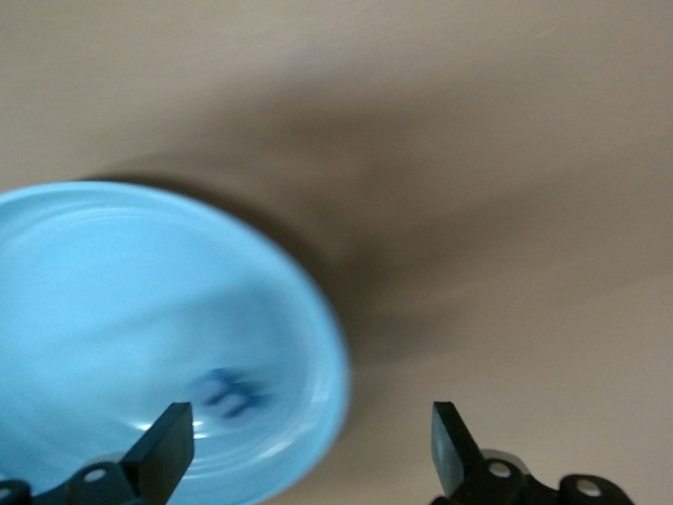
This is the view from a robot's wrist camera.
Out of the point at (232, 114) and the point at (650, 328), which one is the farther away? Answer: The point at (650, 328).
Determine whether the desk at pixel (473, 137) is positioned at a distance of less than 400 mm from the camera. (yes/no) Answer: Yes.
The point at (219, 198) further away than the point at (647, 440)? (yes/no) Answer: No.
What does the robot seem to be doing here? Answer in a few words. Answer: Possibly reaching for a dish
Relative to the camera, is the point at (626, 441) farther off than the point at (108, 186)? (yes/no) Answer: Yes.
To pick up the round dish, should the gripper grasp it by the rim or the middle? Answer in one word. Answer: Rim
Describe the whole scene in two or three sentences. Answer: A shiny, light-blue round dish sits on a plain beige surface at the left of the view, with a small dark-blue mark or reflection inside it. Two black gripper fingers come in from the bottom edge, and soft shadows fall across the surface. The picture is somewhat blurry.
